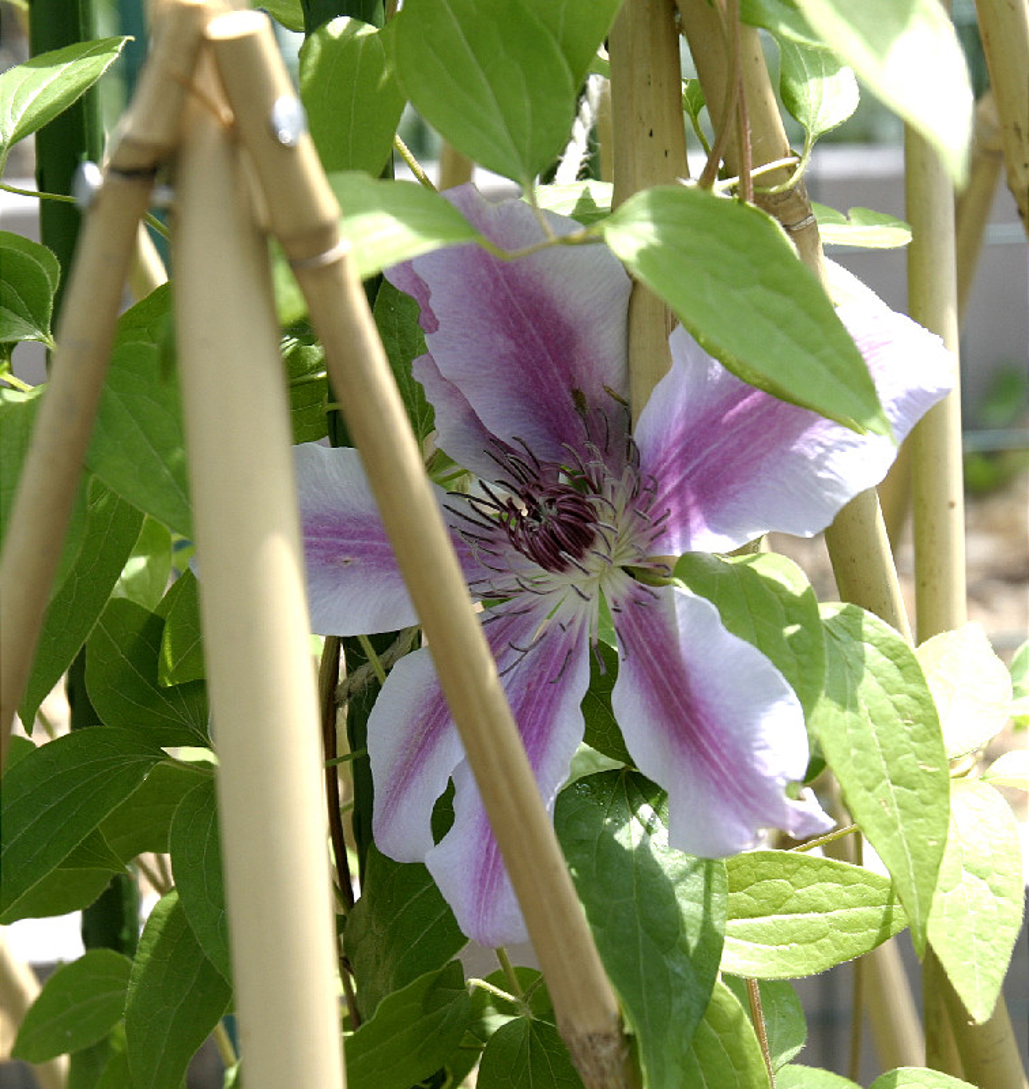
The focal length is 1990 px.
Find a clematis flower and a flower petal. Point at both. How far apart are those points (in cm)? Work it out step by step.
Clematis flower: pixel (591, 546), depth: about 44.1 cm
Flower petal: pixel (550, 760), depth: about 41.1 cm
Offset in the image plane: about 4.5 cm
Depth offset = 44.1 - 41.1 = 3.0 cm
Total distance = sqrt(offset in the image plane^2 + depth offset^2) = sqrt(4.5^2 + 3.0^2) = 5.4 cm
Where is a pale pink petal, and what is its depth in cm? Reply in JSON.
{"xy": [775, 441], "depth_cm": 39.8}
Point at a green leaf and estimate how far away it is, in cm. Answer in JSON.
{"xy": [885, 752], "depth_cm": 41.1}
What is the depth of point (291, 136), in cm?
32.0
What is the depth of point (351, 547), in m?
0.435
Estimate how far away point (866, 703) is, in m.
0.416
